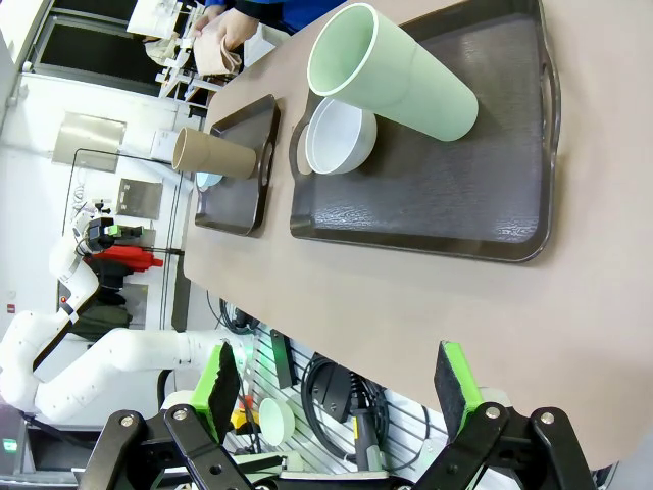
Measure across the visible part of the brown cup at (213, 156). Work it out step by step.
Real size ≈ 7.1 cm
Endpoints: (210, 172), (219, 137)
Apparent size = √((219 - 210)² + (172 - 137)²) = 36 px
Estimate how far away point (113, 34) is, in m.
3.280
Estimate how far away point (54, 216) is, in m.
3.185
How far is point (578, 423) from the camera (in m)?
0.235
